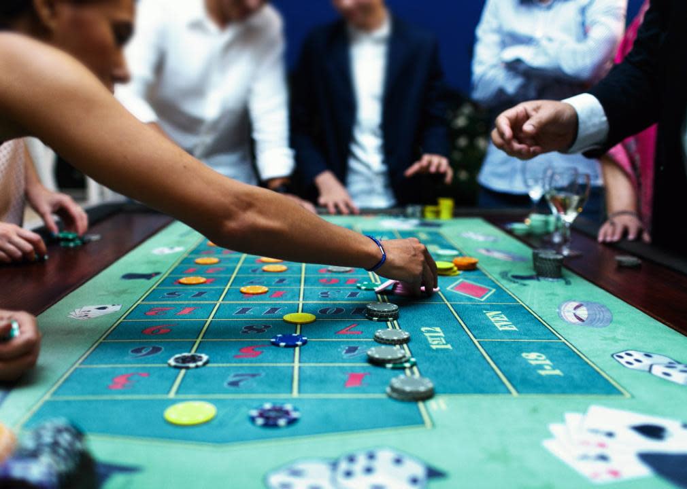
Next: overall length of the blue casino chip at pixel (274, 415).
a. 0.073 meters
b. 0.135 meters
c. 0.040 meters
c. 0.040 meters

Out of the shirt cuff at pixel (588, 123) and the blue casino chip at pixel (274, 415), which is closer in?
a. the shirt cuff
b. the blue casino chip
b. the blue casino chip

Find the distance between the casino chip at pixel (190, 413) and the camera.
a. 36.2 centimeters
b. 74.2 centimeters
b. 74.2 centimeters

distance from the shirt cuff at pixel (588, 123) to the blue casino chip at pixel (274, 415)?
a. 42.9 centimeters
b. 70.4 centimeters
b. 70.4 centimeters

